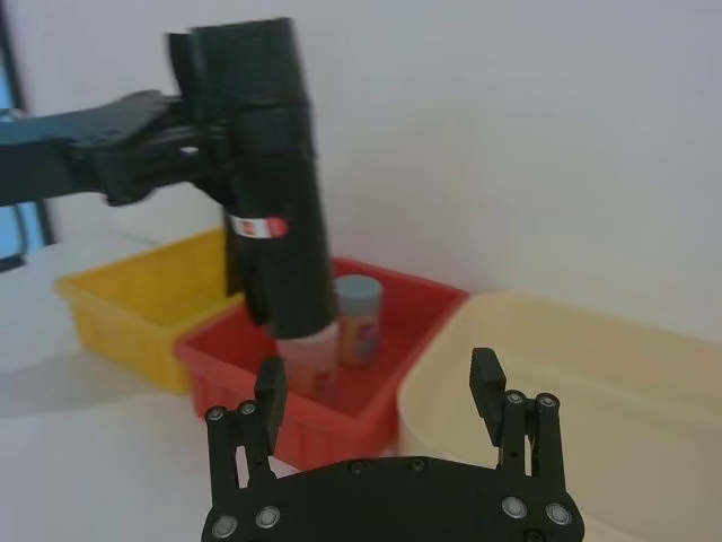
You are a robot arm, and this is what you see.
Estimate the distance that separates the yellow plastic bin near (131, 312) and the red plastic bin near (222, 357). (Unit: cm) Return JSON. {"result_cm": 18.3}
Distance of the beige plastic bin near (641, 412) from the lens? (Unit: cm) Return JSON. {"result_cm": 40.5}
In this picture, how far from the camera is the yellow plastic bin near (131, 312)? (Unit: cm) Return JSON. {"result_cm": 50.4}
